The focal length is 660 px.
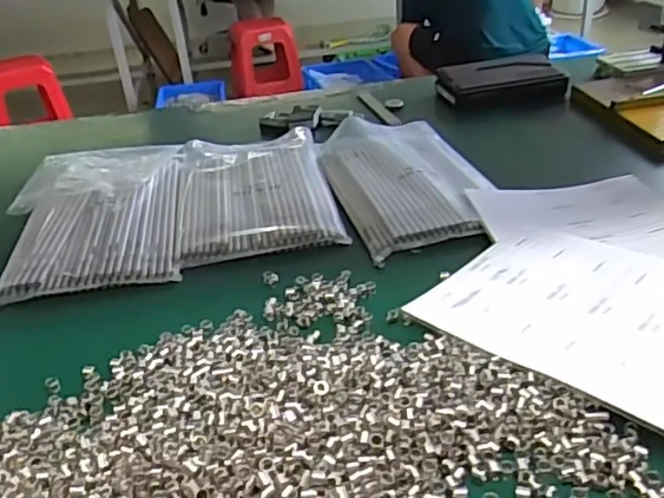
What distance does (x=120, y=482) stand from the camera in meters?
0.439

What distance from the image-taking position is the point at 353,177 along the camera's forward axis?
2.795 ft

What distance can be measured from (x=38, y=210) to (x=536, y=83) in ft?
2.597

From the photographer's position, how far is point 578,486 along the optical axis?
0.422 meters

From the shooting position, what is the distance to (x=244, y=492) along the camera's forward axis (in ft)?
1.407

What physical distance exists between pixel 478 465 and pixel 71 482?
0.270 metres

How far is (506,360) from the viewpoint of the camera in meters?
0.520

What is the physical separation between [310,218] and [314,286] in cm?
13.5

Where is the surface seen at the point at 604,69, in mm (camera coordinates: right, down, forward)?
(495, -327, 1180)

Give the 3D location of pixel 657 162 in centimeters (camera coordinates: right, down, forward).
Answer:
(45.2, -12.1, 89.9)

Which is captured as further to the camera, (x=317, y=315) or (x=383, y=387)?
(x=317, y=315)

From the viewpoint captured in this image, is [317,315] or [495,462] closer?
[495,462]

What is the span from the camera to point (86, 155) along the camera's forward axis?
94.9 centimetres

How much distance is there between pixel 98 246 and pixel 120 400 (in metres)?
0.246

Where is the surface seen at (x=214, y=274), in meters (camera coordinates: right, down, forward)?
(-0.123, 0.027, 0.702)

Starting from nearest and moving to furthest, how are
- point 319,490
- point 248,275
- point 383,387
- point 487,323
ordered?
point 319,490 → point 383,387 → point 487,323 → point 248,275

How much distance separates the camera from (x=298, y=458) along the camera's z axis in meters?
0.441

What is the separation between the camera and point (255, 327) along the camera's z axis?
0.605m

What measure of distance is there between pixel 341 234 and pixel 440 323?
0.654ft

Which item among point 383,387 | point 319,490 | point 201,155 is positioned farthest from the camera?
point 201,155

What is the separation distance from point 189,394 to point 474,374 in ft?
0.743

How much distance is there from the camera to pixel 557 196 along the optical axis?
774 mm
